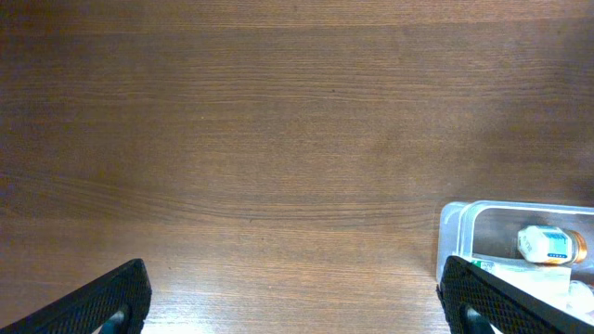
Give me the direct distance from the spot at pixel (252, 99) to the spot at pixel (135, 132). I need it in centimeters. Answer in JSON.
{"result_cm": 18.2}
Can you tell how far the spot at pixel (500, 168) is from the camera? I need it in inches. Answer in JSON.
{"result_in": 15.3}
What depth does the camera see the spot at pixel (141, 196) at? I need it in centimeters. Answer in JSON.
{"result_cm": 43.8}
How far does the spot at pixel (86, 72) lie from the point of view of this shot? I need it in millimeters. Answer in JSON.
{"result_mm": 454}
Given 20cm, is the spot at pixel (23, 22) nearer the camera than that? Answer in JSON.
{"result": false}
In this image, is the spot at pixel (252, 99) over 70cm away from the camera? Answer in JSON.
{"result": false}
